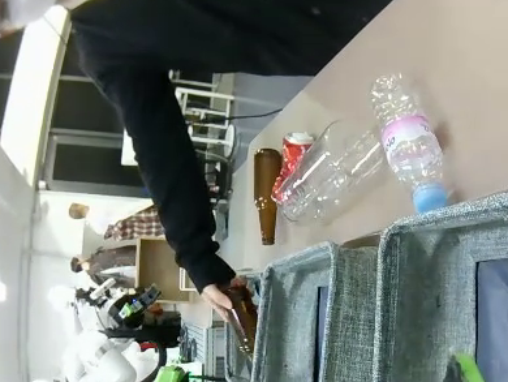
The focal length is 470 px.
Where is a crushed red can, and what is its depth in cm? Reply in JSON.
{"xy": [298, 141], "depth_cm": 80.4}
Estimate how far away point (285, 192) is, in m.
0.83
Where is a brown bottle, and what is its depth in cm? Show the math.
Pixel: (267, 158)
Opposite edges: (267, 149), (267, 244)
Size in the image = 244 - 149 = 95 px
Physical size ~ 19.3 cm
Distance from the camera = focal length * physical size / size in the image = 470 * 19.3 / 95 = 95.5 cm
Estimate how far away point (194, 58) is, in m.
0.78
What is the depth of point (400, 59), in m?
0.55
